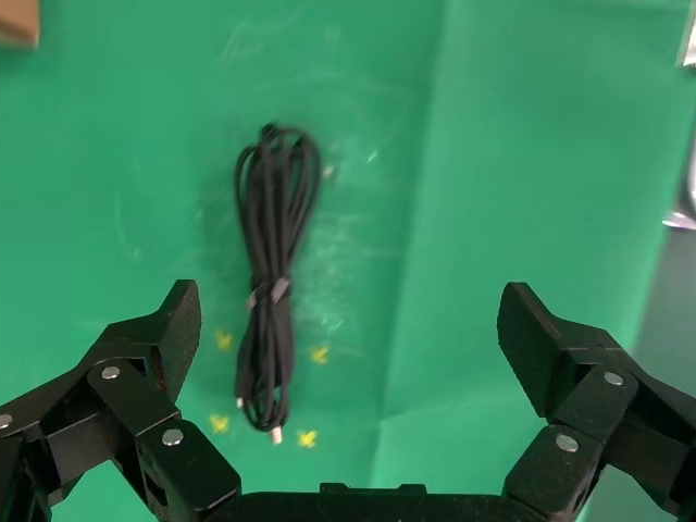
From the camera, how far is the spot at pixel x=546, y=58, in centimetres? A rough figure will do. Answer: 27 cm
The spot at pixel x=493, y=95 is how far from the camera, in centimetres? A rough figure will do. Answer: 27 cm
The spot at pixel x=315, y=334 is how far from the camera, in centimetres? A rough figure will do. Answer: 30 cm
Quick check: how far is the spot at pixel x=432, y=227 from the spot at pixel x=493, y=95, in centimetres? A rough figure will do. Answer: 8 cm
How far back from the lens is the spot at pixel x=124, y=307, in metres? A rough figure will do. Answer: 0.30 m
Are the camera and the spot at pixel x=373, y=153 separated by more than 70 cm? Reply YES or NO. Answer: NO
